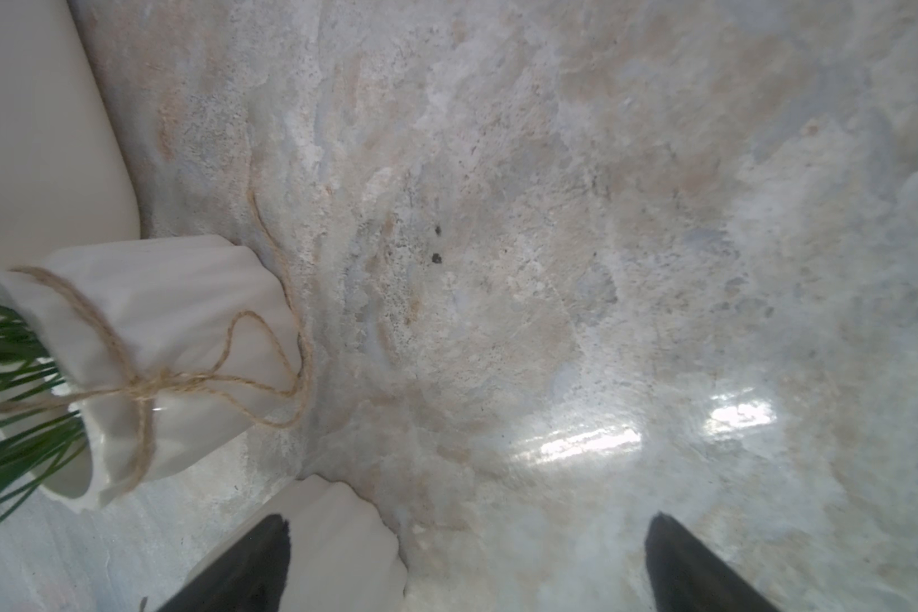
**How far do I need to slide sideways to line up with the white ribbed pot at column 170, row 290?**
left 12 cm

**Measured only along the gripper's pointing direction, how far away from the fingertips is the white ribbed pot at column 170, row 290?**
8 cm

